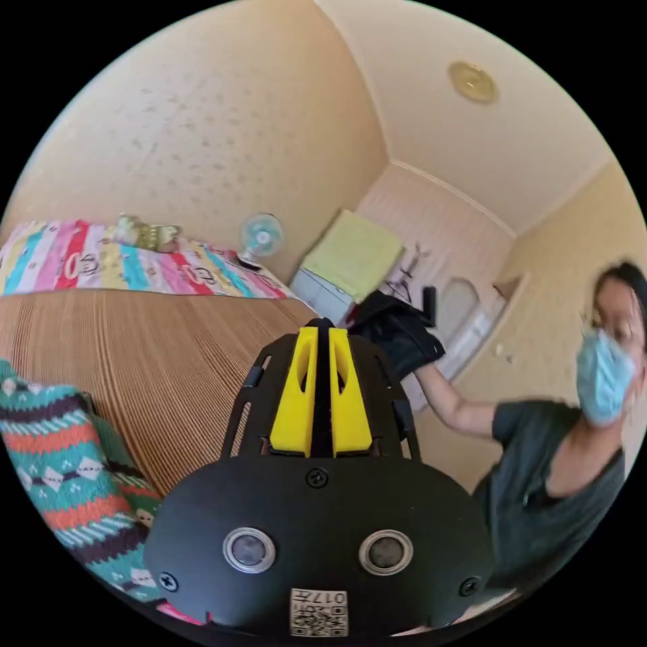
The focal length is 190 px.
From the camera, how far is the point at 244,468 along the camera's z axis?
4.8 centimetres

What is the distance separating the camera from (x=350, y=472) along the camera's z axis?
49 millimetres

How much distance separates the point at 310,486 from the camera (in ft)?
0.15

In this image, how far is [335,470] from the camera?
0.05 metres

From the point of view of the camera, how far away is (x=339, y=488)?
4.5cm

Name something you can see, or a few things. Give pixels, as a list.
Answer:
- black pants [397,333]
- folded patterned sweater [60,445]

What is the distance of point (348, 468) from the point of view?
0.05 meters

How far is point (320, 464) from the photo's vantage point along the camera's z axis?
0.167 ft
